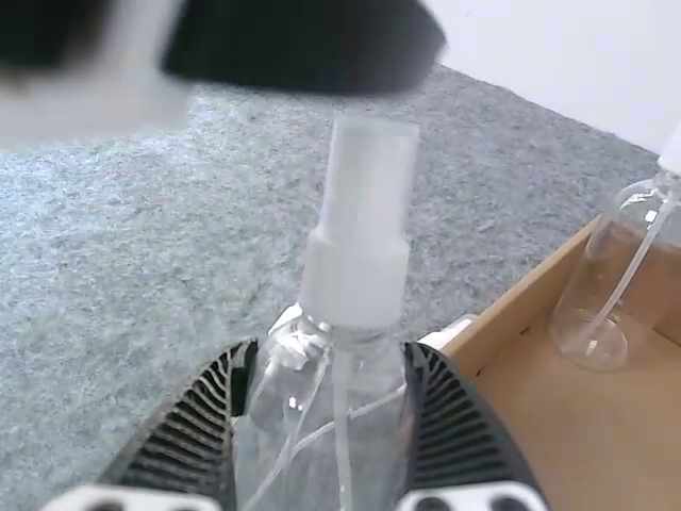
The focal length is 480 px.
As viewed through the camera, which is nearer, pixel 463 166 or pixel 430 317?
pixel 430 317

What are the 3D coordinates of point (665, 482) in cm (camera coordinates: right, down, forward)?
(16.3, 11.7, 24.8)

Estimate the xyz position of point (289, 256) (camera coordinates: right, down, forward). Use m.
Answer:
(-0.038, 0.000, 0.300)

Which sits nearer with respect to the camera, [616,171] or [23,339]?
[23,339]

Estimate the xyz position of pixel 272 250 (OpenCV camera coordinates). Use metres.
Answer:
(-0.049, -0.004, 0.302)

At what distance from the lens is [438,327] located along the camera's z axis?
313 mm

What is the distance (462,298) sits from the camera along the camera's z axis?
1.091 ft

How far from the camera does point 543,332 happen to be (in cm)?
30.3

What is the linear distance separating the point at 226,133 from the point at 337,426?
1.047 feet

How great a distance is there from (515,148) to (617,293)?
9.29 inches

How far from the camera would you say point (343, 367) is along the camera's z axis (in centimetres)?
12.0

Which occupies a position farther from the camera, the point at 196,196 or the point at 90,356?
the point at 196,196

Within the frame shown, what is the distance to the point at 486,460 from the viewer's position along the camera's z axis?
3.38 inches

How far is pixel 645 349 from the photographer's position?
0.293 meters

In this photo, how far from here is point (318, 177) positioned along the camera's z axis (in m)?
0.355

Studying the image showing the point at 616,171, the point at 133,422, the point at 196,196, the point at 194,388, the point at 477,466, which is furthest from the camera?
the point at 616,171

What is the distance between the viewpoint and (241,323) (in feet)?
0.869

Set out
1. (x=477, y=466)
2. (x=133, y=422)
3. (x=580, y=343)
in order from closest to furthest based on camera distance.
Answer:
(x=477, y=466) → (x=133, y=422) → (x=580, y=343)

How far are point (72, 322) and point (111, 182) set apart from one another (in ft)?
0.400

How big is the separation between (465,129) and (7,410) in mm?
419

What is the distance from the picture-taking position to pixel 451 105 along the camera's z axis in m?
0.502

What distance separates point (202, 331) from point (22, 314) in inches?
4.07

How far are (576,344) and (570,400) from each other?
3.2cm
